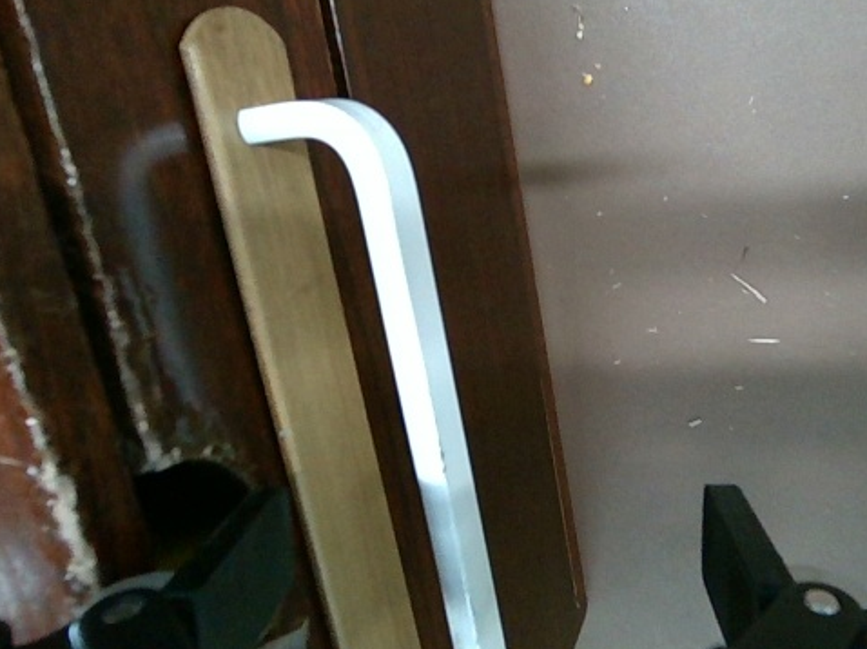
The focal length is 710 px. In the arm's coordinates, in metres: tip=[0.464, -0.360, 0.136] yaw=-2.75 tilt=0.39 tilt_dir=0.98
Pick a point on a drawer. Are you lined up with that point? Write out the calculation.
Drawer: at (80, 258)
Spot straight below the gripper: (494, 512)
Gap right in the picture ≈ -0.050 m
Gap up in the picture ≈ 0.074 m
Picture right, in the arm's axes = (cos(yaw), sin(yaw)) = (cos(-2.75), sin(-2.75)) = (-0.924, -0.382)
Picture up, in the arm's axes = (-sin(yaw), cos(yaw)) = (0.382, -0.924)
Move = gap right * picture right + gap up * picture up = -0.050 * (-0.924, -0.382) + 0.074 * (0.382, -0.924) = (0.074, -0.049) m
Target = tip + move = (0.464, -0.360) + (0.074, -0.049) = (0.538, -0.409) m
Distance to move = sqrt(0.074^2 + (-0.049)^2) = 0.089 m
Lined up (within 0.02 m)? 0.089 >= 0.02, so no
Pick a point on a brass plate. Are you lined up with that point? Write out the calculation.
Brass plate: at (298, 403)
Spot straight below the gripper: (494, 512)
Gap right in the picture ≈ -0.038 m
Gap up in the picture ≈ 0.032 m
Picture right, in the arm's axes = (cos(yaw), sin(yaw)) = (cos(-2.75), sin(-2.75)) = (-0.924, -0.382)
Picture up, in the arm's axes = (-sin(yaw), cos(yaw)) = (0.382, -0.924)
Move = gap right * picture right + gap up * picture up = -0.038 * (-0.924, -0.382) + 0.032 * (0.382, -0.924) = (0.047, -0.015) m
Target = tip + move = (0.464, -0.360) + (0.047, -0.015) = (0.511, -0.375) m
Distance to move = sqrt(0.047^2 + (-0.015)^2) = 0.049 m
Lined up (within 0.02 m)? 0.049 >= 0.02, so no
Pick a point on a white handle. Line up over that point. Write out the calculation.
White handle: at (407, 347)
Spot straight below the gripper: (494, 512)
Gap right in the picture ≈ -0.012 m
Gap up in the picture ≈ 0.046 m
Picture right, in the arm's axes = (cos(yaw), sin(yaw)) = (cos(-2.75), sin(-2.75)) = (-0.924, -0.382)
Picture up, in the arm's axes = (-sin(yaw), cos(yaw)) = (0.382, -0.924)
Move = gap right * picture right + gap up * picture up = -0.012 * (-0.924, -0.382) + 0.046 * (0.382, -0.924) = (0.029, -0.038) m
Target = tip + move = (0.464, -0.360) + (0.029, -0.038) = (0.493, -0.398) m
Distance to move = sqrt(0.029^2 + (-0.038)^2) = 0.048 m
Already lined up (within 0.02 m)? 0.048 >= 0.02, so no
